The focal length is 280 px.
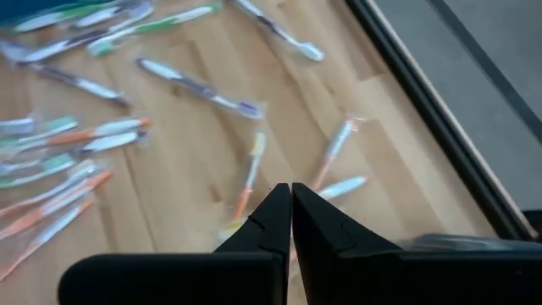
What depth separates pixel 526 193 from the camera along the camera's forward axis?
1.238m

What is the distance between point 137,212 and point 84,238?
61 millimetres

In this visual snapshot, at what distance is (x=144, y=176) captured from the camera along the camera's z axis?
32.2 centimetres

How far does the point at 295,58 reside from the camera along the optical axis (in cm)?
37.8

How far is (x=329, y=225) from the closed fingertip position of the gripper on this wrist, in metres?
0.039

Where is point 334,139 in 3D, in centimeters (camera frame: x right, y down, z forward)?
(8.1, -1.4, 34.2)

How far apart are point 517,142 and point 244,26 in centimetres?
154.4

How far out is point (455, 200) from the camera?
0.325 meters

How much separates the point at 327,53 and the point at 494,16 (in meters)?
1.774

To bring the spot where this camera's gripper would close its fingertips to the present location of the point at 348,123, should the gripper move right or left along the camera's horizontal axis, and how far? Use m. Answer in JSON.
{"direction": "right", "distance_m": 0.087}

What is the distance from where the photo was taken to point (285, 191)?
0.316ft

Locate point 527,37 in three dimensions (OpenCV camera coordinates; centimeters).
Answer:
(140.9, -61.6, 149.9)

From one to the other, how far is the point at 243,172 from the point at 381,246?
27.2 centimetres

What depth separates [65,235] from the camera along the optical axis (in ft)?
0.980

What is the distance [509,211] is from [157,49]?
47.5 cm

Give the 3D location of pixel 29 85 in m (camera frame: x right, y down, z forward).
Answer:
(-0.309, -0.083, 0.351)

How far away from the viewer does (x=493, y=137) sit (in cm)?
132.0

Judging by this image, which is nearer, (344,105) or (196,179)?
(196,179)

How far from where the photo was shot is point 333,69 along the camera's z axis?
37.4 centimetres

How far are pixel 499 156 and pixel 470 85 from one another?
1.252ft

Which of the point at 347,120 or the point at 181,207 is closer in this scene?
the point at 181,207

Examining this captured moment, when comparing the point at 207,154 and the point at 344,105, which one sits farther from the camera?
the point at 344,105

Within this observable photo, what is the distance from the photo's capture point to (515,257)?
3.6 centimetres

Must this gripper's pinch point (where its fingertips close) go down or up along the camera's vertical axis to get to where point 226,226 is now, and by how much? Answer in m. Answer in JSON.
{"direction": "down", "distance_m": 0.066}

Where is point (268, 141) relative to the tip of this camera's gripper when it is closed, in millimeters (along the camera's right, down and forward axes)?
(-12, -29, 231)
